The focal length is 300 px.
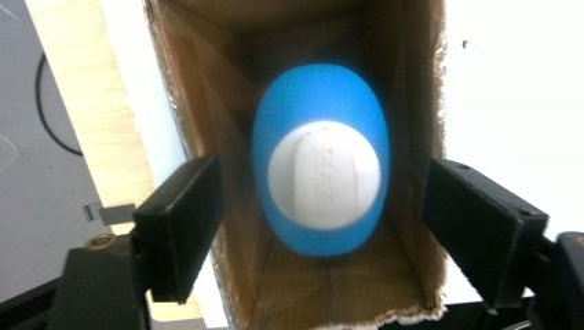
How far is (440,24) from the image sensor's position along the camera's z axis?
0.327 ft

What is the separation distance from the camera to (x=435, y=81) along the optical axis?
105 mm

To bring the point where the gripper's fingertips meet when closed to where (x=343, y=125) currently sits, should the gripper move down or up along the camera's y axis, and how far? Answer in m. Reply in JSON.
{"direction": "up", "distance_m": 0.020}

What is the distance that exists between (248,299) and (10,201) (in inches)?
55.68

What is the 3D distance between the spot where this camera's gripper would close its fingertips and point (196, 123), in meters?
0.055

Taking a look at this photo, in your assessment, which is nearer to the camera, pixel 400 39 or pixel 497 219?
pixel 497 219

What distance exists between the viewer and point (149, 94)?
28.6 centimetres

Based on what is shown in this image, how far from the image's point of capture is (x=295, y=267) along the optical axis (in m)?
0.182

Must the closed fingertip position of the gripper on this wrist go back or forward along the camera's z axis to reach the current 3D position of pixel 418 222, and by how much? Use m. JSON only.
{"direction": "forward", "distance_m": 0.025}

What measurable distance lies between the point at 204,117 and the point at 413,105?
0.296 feet

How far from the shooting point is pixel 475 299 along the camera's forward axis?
0.310 m

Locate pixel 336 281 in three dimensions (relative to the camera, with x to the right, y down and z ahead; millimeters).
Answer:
(24, 63, 162)

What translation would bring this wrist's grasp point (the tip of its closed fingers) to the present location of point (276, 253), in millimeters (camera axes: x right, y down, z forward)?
(-20, 51, 85)

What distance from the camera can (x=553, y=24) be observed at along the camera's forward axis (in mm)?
238

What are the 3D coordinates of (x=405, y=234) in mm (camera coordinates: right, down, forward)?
(60, 37, 159)

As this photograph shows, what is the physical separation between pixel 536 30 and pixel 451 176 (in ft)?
0.811

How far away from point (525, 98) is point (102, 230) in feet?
4.231

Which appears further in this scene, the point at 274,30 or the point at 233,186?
the point at 274,30

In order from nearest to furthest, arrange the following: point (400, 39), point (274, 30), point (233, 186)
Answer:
point (400, 39) → point (233, 186) → point (274, 30)

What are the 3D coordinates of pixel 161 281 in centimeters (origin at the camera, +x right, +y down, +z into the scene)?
(-3.1, 2.8, 7.2)

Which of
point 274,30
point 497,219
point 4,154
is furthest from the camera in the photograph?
point 4,154

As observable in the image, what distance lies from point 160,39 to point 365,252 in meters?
0.149

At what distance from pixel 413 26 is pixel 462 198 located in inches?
2.91

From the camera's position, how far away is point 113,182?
1.077ft

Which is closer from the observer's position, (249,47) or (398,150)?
(398,150)

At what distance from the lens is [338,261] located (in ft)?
0.577

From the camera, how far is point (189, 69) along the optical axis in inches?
4.86
